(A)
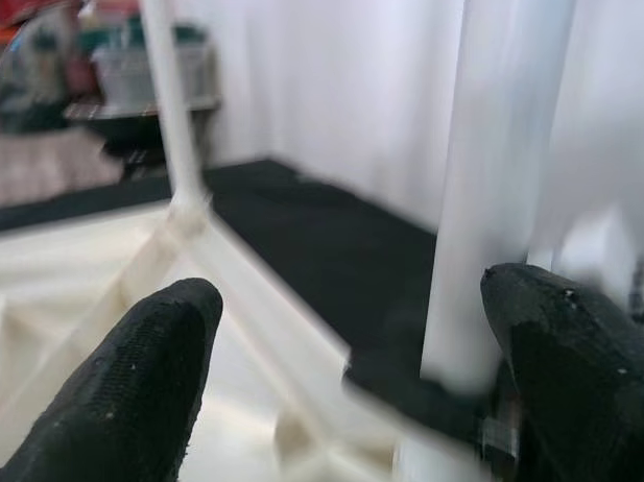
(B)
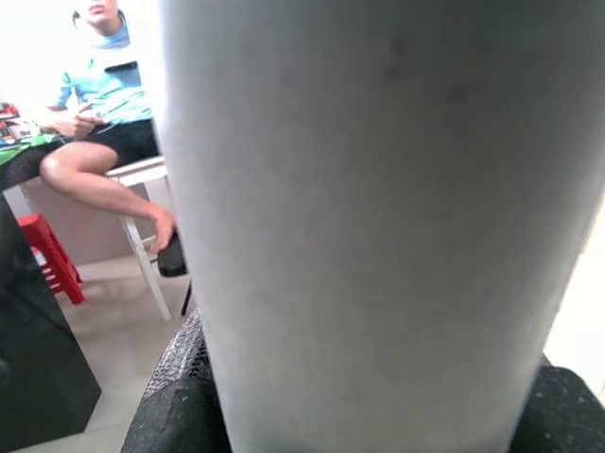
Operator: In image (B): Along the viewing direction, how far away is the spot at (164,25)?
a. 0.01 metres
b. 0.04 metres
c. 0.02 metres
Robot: b
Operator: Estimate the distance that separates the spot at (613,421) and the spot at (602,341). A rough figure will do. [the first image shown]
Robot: 0.01 metres
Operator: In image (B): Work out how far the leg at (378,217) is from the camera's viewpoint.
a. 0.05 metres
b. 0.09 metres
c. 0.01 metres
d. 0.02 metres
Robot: a
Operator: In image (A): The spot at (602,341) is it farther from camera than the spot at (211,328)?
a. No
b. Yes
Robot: a
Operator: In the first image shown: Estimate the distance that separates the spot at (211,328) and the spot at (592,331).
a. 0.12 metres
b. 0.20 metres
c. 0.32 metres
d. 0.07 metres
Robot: d
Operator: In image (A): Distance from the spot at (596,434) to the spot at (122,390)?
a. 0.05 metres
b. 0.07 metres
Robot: b
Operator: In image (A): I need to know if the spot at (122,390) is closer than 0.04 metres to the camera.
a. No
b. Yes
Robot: a
